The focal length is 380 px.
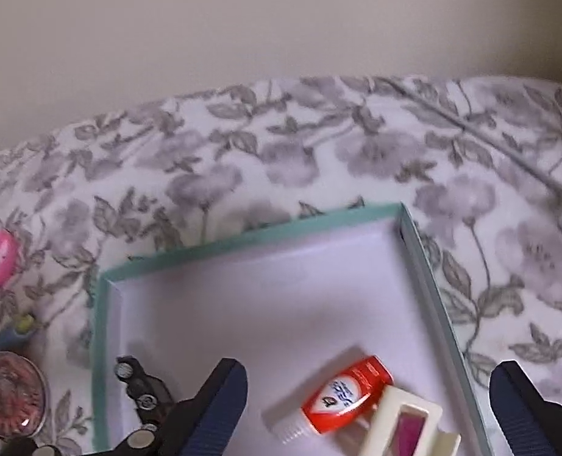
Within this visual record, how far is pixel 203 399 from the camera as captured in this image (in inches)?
3.42

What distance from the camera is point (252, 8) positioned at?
0.361 meters

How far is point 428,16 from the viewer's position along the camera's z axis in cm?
34.1

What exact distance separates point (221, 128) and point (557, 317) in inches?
13.65

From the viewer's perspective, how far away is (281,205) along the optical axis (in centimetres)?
30.0

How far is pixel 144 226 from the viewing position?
32.0 cm

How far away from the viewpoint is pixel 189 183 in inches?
13.22

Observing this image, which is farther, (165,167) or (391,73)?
(391,73)

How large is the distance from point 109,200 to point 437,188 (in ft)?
0.999

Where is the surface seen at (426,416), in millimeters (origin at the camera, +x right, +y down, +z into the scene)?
(72, 98, 166)

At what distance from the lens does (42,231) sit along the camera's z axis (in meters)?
0.356

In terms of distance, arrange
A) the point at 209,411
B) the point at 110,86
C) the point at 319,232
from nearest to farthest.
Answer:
1. the point at 209,411
2. the point at 319,232
3. the point at 110,86

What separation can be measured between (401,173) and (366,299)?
118mm

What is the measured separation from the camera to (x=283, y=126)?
35.9 cm

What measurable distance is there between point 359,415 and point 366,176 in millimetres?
189

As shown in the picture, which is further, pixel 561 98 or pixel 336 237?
pixel 561 98

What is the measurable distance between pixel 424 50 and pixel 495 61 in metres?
0.089

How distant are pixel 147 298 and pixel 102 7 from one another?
0.350 metres

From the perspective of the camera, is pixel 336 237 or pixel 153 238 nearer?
pixel 336 237

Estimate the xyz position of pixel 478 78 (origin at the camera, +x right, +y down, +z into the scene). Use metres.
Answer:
(0.212, -0.176, 0.359)

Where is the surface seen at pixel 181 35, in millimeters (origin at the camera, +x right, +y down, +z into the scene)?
(-126, -223, 388)

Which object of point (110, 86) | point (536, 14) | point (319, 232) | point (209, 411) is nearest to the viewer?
point (209, 411)

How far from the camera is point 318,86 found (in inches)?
15.19
